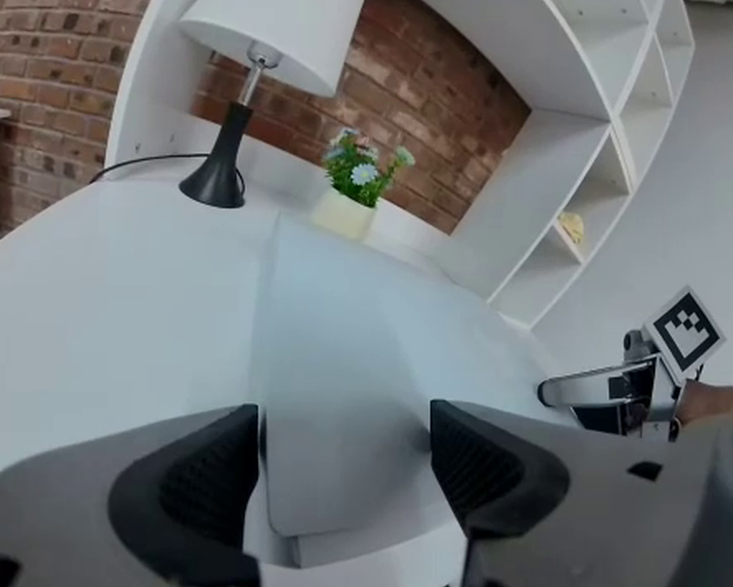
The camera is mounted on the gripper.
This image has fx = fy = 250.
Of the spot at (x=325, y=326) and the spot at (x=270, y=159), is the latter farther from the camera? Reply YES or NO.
YES
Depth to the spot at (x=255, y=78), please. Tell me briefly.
The spot at (x=255, y=78) sits about 9.4 inches away.
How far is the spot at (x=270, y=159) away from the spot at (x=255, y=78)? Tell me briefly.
Roughly 8.6 inches.
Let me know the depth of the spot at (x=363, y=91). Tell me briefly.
Roughly 18.6 inches from the viewpoint.
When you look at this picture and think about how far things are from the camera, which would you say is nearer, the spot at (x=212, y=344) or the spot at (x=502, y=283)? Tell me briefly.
The spot at (x=212, y=344) sits closer.
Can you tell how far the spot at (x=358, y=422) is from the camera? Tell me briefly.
Somewhere near 3.4 inches.
